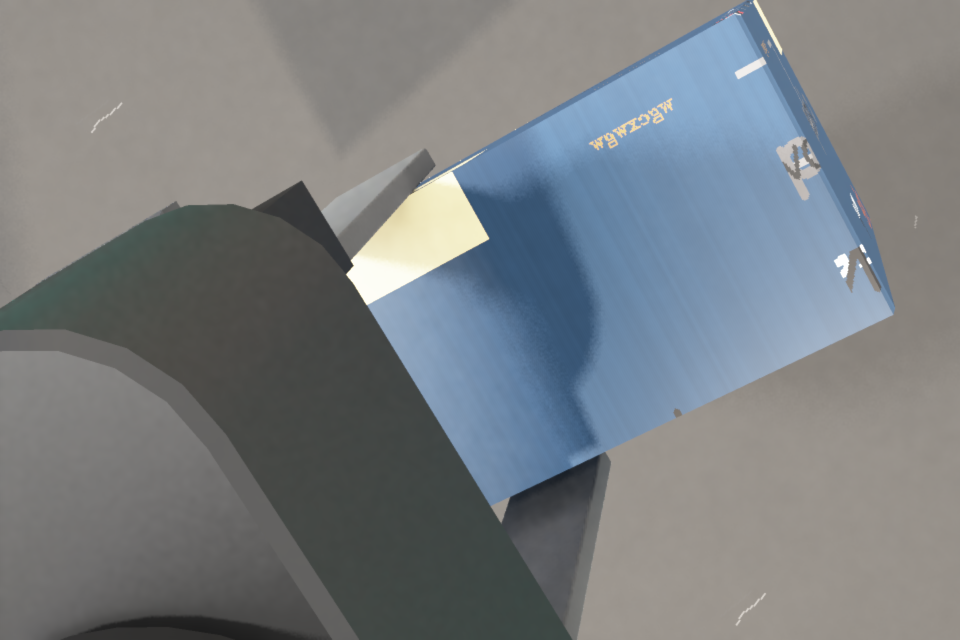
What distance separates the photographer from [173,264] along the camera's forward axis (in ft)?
0.51

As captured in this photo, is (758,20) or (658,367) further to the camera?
(758,20)

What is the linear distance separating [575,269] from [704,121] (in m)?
0.04

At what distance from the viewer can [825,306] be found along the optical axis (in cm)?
26.1

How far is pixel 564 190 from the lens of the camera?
0.870 ft

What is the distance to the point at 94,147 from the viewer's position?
20.82 inches

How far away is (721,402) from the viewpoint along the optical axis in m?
0.53

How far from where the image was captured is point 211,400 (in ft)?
0.44

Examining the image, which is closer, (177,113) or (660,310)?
(660,310)

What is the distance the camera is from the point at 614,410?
27.3 centimetres

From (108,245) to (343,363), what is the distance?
0.101 feet

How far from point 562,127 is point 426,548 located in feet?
0.39

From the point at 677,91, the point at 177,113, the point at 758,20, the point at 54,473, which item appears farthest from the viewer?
the point at 177,113

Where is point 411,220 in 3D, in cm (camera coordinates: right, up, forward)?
(-1.3, 1.8, 27.3)

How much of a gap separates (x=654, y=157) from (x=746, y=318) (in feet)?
0.11

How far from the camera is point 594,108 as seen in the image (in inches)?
10.26

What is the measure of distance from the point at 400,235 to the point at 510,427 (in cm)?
4.2

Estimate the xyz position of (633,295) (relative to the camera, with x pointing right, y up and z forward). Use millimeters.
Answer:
(28, 4, 267)

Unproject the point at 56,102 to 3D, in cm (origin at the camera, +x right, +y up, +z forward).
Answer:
(-15.3, 7.8, 53.0)

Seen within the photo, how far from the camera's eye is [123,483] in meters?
0.14

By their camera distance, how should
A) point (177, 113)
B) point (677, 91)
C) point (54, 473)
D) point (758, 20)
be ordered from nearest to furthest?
point (54, 473) → point (677, 91) → point (758, 20) → point (177, 113)

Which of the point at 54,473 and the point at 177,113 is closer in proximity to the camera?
the point at 54,473

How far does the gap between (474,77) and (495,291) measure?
276mm
